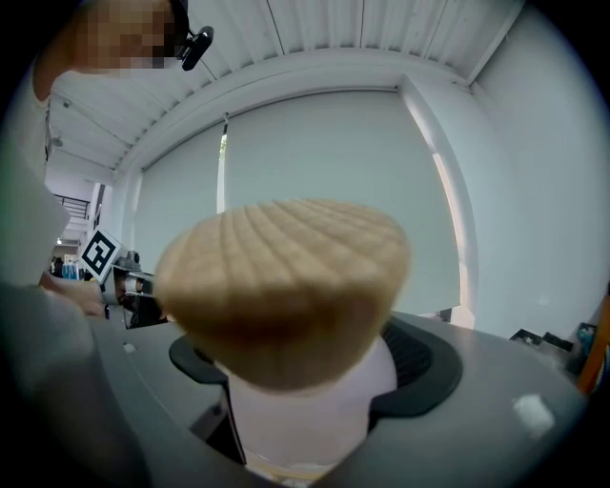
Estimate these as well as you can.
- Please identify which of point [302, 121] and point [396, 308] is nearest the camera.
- Point [396, 308].
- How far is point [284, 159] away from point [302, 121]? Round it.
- 41 centimeters.
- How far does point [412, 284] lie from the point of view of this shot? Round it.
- 78 centimeters.
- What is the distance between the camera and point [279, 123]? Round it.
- 103 centimeters.
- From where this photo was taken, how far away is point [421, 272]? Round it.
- 77 centimeters.
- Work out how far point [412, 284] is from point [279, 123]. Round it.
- 160 centimeters.
